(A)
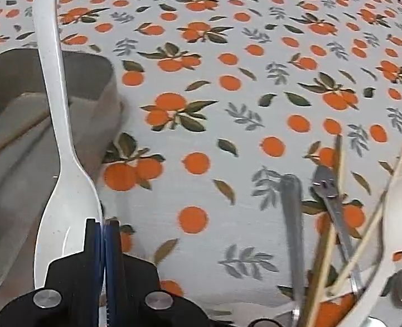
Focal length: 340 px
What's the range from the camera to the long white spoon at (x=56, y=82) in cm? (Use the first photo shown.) 13.2 cm
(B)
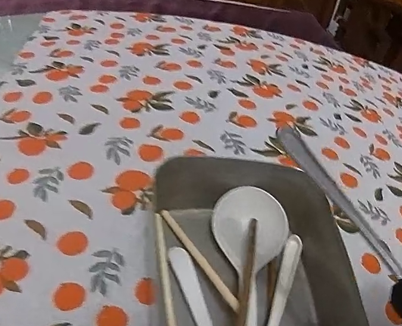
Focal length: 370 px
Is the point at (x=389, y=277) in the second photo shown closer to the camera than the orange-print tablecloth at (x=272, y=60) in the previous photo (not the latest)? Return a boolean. true
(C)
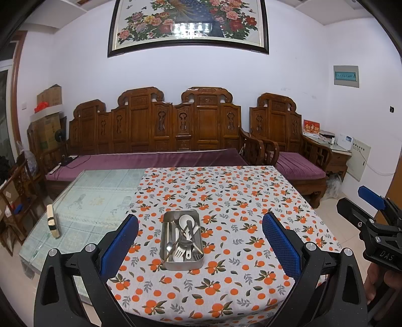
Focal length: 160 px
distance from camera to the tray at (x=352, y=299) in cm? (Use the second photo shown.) 19.9 cm
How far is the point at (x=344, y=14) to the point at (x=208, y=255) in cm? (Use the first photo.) 41.6 cm
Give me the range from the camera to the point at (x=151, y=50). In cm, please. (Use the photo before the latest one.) 49.2 cm
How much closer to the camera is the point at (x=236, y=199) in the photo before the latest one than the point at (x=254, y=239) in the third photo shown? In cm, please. 20.7 cm
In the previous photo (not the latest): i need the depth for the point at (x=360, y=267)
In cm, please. 27.9 cm
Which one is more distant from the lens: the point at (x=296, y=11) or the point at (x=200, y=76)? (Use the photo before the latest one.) the point at (x=296, y=11)
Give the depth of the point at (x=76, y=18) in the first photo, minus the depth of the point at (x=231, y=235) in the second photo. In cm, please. 14.2 cm
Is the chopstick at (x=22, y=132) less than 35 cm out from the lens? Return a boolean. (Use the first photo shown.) true
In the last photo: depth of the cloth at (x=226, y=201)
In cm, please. 66.1 cm
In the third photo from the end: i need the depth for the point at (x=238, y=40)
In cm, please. 37.6 cm
